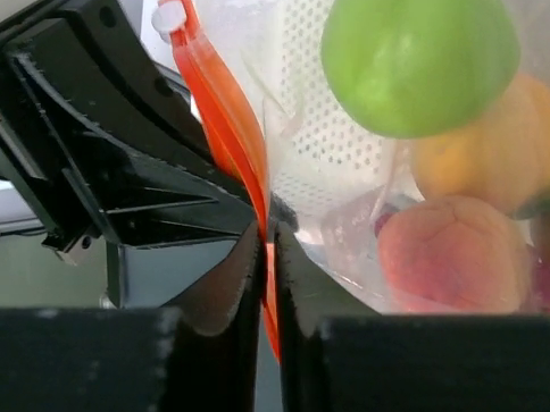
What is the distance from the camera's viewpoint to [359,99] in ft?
0.597

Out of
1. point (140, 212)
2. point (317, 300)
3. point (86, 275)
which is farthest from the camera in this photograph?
point (86, 275)

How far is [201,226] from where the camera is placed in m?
0.200

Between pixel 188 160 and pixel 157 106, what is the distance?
2.6 cm

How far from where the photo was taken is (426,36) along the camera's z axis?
0.159m

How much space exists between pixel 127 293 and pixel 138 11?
0.560 meters

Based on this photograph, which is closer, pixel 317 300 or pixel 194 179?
pixel 317 300

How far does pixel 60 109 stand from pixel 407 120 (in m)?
0.133

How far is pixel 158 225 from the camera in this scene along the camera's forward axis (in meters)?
0.206

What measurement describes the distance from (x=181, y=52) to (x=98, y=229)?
0.091 meters

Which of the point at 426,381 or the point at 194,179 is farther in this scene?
the point at 194,179

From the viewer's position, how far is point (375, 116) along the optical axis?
0.183 meters

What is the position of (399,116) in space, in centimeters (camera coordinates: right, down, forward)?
(4.9, -3.6, 17.8)

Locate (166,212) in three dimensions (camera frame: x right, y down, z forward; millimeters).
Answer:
(-50, 3, 198)

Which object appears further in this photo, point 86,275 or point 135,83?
point 86,275

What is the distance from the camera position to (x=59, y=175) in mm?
171

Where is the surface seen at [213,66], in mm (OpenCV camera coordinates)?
(-25, -54, 169)

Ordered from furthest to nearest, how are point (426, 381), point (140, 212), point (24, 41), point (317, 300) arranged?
point (140, 212)
point (24, 41)
point (317, 300)
point (426, 381)

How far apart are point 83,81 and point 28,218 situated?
2.665 ft

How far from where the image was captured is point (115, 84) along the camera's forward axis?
0.169 metres

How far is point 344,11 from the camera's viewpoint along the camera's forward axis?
17.9 cm

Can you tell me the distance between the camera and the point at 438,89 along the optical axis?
167 mm
